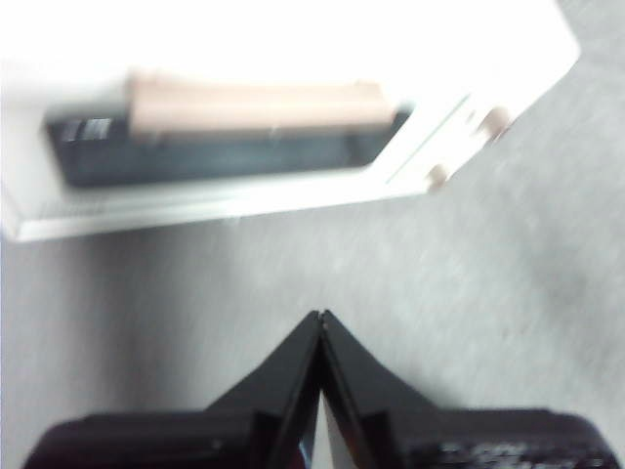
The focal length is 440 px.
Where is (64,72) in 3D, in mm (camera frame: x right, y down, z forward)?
(-108, -69, 189)

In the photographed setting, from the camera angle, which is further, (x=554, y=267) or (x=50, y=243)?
(x=554, y=267)

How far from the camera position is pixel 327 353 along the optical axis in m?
0.105

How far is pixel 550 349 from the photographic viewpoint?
0.448m

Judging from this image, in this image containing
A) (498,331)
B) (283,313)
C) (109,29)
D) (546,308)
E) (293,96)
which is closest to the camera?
(109,29)

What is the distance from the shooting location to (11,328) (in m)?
0.315

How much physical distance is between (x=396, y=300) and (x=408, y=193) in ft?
0.337

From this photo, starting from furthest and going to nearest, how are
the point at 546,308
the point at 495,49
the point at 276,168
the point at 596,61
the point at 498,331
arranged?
the point at 596,61
the point at 546,308
the point at 498,331
the point at 276,168
the point at 495,49

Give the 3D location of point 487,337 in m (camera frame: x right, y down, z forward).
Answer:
(0.163, 0.099, 0.431)

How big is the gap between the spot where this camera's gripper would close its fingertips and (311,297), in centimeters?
27.0

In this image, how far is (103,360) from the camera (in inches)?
12.77

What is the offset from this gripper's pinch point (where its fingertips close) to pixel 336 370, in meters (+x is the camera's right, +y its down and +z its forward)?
(0.003, -0.001, -0.029)

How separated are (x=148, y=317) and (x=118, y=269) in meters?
0.046

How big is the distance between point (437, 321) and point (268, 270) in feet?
0.550

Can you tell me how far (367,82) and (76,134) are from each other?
15.6 cm

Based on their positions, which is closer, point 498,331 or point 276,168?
point 276,168

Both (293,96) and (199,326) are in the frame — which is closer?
(293,96)

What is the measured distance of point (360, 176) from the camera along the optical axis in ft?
1.219

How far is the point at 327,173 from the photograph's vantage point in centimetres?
35.2

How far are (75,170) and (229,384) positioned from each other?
189 millimetres

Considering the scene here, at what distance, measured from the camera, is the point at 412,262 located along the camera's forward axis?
0.438 metres

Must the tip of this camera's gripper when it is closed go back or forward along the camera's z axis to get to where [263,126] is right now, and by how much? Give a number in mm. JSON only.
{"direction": "forward", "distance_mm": 105}

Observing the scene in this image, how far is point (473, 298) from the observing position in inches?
17.47

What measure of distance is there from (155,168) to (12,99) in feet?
0.311

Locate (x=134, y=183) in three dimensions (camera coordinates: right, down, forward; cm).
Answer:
(-12.2, -3.4, 29.2)

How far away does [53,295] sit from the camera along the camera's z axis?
1.086 ft

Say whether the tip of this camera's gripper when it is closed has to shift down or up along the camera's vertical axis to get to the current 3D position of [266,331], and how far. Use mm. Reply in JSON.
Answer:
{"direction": "down", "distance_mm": 51}
